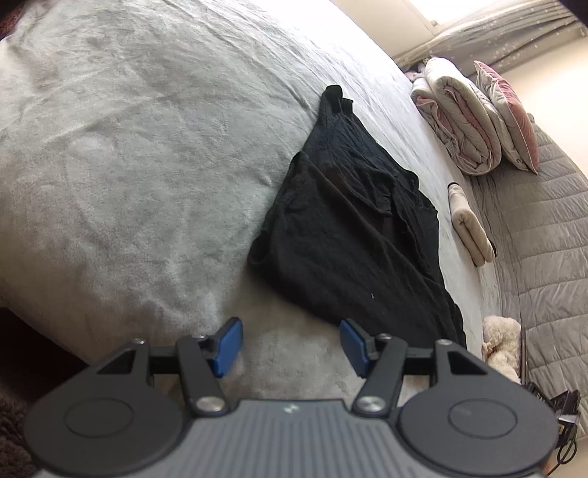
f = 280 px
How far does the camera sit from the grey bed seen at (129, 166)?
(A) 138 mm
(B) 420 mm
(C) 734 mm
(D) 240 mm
A
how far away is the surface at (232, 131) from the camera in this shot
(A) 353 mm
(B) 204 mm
B
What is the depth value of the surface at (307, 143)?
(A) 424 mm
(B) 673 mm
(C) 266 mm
C
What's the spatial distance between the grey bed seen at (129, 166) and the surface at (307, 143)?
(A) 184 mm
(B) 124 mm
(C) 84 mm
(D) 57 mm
A
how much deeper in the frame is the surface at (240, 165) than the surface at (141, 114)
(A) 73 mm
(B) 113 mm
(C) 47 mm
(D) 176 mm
C
